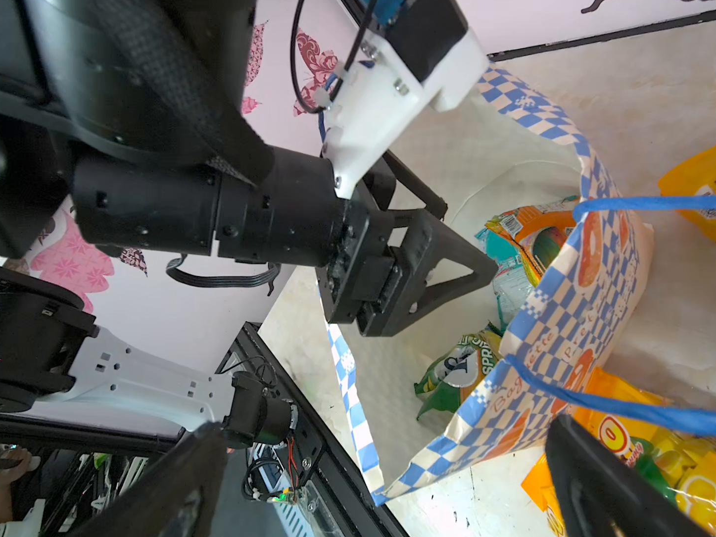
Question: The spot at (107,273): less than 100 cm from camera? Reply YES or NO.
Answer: YES.

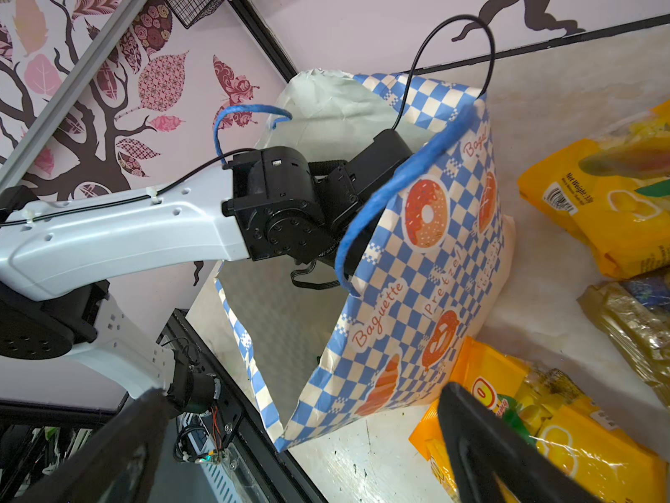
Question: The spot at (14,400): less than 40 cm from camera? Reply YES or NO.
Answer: NO.

